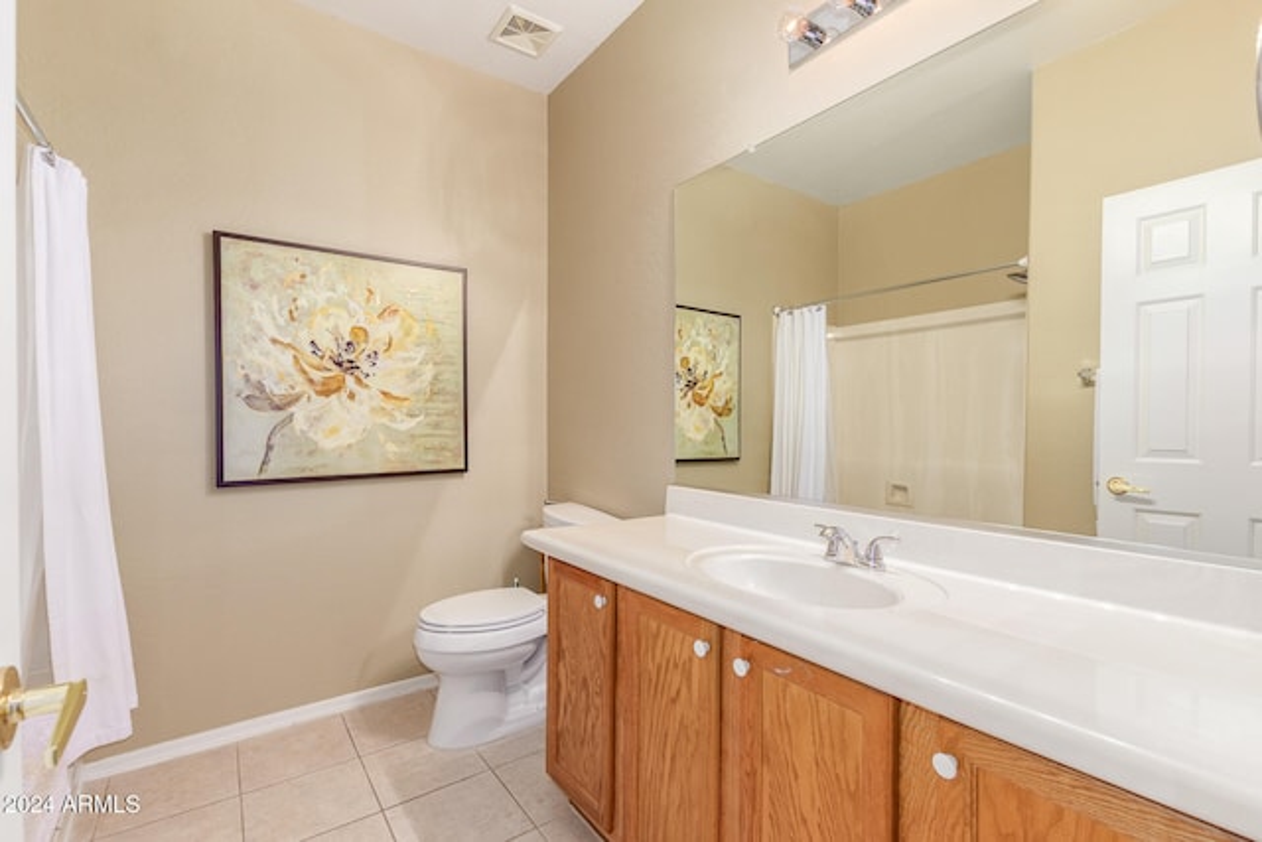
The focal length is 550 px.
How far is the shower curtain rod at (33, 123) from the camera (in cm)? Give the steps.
Endpoints: (15, 93), (53, 154)
Physical size ≈ 16.8 cm
Size in the image = √((53 − 15)² + (154 − 93)²) = 72 px
Depth = focal length × physical size ÷ size in the image = 550 × 16.8 ÷ 72 = 128.3 cm
